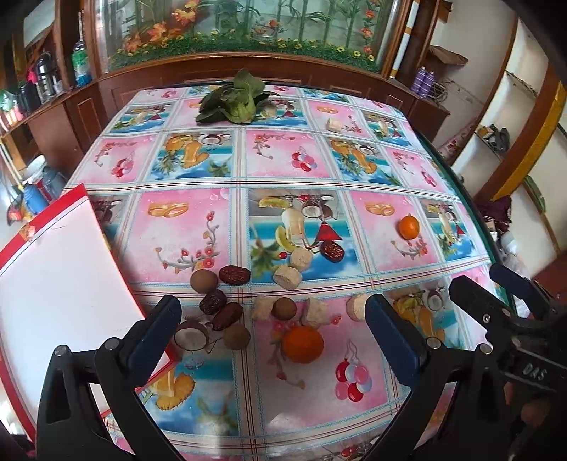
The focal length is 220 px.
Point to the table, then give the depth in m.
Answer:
[301, 163], 0.321 m

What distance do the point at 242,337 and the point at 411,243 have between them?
25.3cm

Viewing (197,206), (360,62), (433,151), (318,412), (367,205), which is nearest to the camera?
(318,412)

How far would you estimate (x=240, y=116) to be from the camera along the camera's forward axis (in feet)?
1.126

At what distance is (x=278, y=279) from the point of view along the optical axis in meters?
0.204

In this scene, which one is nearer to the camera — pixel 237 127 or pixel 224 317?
pixel 224 317

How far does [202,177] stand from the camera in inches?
11.02

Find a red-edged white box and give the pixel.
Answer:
[53,283]

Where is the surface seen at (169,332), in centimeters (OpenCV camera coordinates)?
(-5.1, 4.9, 9.1)

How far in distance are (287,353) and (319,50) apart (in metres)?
1.413

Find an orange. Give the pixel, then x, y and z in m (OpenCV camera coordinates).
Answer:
(303, 345), at (0.025, 0.092, 0.161)

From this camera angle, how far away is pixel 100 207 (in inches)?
9.15

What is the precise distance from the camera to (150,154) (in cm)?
29.9

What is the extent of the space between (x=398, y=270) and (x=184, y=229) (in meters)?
0.264

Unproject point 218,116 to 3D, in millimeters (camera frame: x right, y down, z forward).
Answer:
(-100, -214, 355)

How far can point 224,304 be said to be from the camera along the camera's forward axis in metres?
0.185

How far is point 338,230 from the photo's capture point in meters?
0.260

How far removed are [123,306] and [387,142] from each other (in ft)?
1.824

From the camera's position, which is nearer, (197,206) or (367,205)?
(197,206)

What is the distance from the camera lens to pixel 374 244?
0.256 meters
